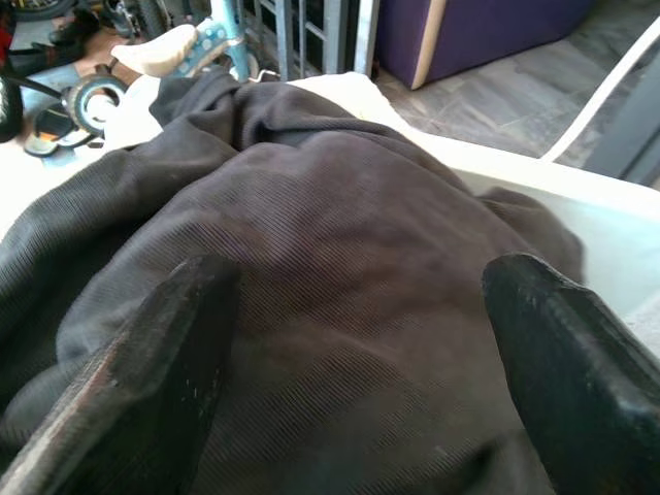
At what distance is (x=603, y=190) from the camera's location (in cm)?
23.4

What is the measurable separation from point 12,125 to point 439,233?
1.335 m

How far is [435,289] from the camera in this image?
13.1 cm

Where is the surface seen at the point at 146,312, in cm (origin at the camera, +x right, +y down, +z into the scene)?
(-3.1, 1.2, 7.0)

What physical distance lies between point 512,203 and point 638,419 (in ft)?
0.608

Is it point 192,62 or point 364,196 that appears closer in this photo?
point 364,196

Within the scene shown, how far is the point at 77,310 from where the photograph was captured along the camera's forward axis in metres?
0.104

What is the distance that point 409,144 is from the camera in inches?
7.16

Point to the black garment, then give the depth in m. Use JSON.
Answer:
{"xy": [340, 257], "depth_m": 0.121}

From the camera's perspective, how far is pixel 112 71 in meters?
1.218

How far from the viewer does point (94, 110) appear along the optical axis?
1073 millimetres

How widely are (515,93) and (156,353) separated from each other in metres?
1.401

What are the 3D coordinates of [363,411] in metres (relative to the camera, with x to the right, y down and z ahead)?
(0.008, 0.040, 0.097)

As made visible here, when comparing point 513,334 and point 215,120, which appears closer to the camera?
point 513,334

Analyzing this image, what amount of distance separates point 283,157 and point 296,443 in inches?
3.33

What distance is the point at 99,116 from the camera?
1.079 metres

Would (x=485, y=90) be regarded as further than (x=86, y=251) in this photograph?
Yes

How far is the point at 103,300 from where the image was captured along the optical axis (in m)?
0.102
